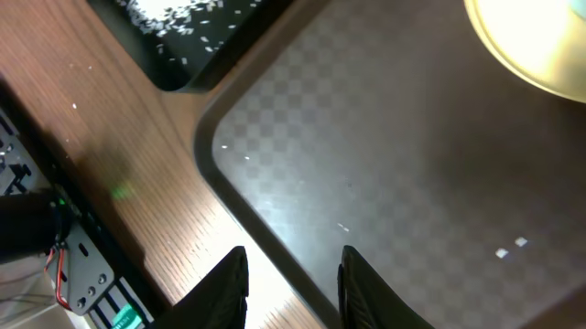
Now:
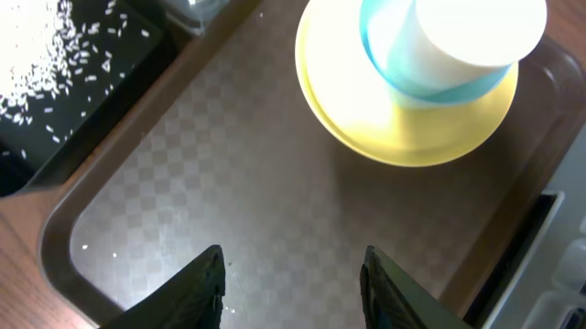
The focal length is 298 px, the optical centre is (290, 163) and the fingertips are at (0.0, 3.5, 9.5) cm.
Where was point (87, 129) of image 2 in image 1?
[233, 41]
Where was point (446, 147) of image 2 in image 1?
out of view
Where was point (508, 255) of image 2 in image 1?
out of view
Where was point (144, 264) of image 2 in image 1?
[270, 171]
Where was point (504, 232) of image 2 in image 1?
out of view
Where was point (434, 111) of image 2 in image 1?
out of view
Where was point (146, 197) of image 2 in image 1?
[279, 111]
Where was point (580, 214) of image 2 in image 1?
out of view
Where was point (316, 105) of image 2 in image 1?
[474, 13]
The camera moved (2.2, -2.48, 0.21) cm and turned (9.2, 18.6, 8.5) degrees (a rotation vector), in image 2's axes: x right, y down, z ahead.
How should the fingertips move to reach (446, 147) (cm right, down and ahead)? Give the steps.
Same point in image 1: out of view, so can't triangulate
Depth ≈ 24.1 cm
Right of the camera = (x - centre x) · depth / focal length = (446 - 290) · 24.1 / 298 = 12.6 cm
Down from the camera = (y - centre y) · depth / focal length = (147 - 163) · 24.1 / 298 = -1.3 cm
Offset = (right, down, depth) - fingertips = (12.6, -1.3, 24.1) - (0.0, 3.5, 9.5) = (12.6, -4.8, 14.6) cm
Would the fingertips close on that exact spot? no
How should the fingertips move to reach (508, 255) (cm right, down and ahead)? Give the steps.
Same point in image 1: out of view, so can't triangulate
Depth ≈ 23.2 cm
Right of the camera ≈ 17.2 cm
Down from the camera ≈ 7.3 cm
Offset = (right, down, depth) - fingertips = (17.2, 7.3, 23.2) - (0.0, 3.5, 9.5) = (17.2, 3.8, 13.7) cm
Would the fingertips close on that exact spot? no
